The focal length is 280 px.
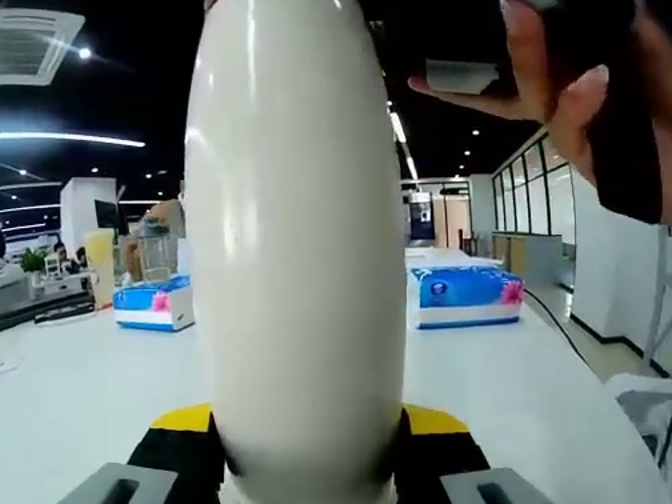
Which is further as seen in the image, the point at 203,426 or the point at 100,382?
the point at 100,382

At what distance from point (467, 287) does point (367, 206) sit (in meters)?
0.266

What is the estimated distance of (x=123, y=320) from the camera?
0.334 meters

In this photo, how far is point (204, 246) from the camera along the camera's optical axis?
0.205ft

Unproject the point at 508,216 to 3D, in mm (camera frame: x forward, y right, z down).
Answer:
(5169, 3673, -821)

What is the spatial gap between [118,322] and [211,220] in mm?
434

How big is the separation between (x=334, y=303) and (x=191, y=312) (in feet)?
1.226

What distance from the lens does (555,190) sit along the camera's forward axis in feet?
10.759

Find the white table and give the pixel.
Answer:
(54,399)

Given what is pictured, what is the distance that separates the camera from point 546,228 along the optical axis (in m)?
3.717

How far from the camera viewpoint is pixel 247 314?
5.8 cm

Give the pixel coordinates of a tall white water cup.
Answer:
(302, 252)

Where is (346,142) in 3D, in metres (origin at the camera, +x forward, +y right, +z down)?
(0.059, 0.002, -0.024)

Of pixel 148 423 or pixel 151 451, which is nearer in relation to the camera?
pixel 151 451

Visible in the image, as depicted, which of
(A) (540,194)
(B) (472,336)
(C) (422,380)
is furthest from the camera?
(A) (540,194)

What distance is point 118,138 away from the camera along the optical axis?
306.0 cm

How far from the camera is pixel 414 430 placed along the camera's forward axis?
0.076 m

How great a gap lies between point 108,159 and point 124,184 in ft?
2.878

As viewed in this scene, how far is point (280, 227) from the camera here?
0.185ft
